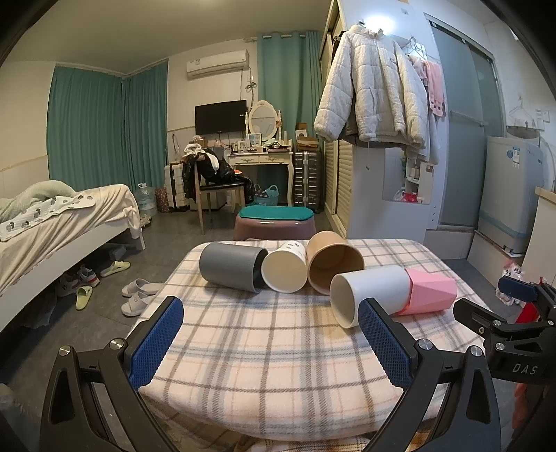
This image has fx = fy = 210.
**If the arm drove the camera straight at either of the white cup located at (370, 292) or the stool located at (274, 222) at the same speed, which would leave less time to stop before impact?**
The white cup.

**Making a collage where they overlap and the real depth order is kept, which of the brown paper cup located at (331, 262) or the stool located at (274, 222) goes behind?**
The stool.

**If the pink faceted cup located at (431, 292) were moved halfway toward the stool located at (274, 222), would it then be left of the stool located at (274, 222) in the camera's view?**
No.

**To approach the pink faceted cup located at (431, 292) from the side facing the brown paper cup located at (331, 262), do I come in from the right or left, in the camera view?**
Left.

